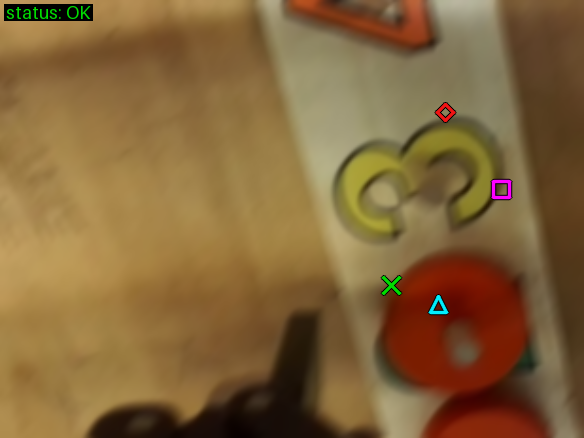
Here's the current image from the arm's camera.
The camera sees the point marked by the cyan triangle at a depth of seventeen centimetres.
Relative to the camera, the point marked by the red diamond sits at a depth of seventeen centimetres.
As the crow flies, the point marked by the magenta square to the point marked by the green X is four centimetres.
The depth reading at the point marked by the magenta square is seventeen centimetres.
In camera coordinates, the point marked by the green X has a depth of eighteen centimetres.
